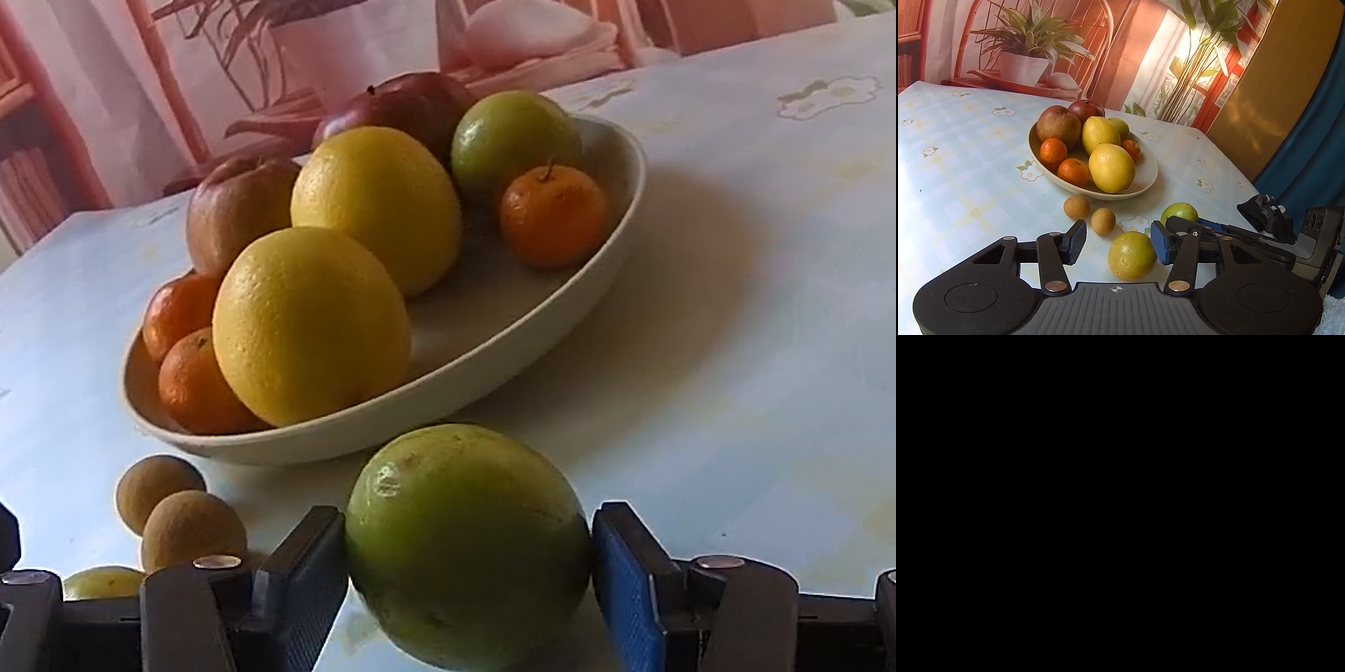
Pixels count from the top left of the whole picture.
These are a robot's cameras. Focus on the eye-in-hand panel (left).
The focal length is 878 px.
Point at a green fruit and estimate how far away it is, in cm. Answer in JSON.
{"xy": [471, 548], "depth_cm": 12.7}
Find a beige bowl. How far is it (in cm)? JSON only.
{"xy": [605, 261], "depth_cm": 23.6}
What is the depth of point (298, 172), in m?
0.318
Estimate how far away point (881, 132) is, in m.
0.285
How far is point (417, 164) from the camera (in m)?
0.278
